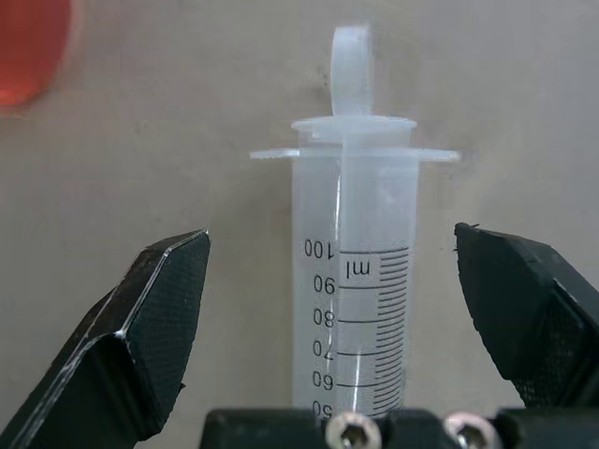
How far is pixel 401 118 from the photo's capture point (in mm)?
125

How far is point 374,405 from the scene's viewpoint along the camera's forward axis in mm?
112

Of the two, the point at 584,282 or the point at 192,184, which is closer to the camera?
the point at 584,282

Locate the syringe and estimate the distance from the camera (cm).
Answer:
[360,271], 11.0 cm

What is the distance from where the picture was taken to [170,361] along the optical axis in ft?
0.24

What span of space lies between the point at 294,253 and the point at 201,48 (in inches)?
3.25

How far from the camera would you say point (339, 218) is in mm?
108

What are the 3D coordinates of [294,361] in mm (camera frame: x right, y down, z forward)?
(1, 49, 130)

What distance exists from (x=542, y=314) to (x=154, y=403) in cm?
7.3

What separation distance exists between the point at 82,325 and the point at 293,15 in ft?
0.38

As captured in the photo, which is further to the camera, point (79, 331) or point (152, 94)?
point (152, 94)

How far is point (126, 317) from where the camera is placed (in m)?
0.06

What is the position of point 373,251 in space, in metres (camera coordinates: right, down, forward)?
(0.024, 0.008, 0.109)

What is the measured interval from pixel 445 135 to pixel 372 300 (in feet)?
0.20

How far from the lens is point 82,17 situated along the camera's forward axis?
0.14 meters

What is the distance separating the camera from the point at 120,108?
141mm

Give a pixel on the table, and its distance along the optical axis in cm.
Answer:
(169,123), 13.8 cm

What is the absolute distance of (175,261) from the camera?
3.13 inches
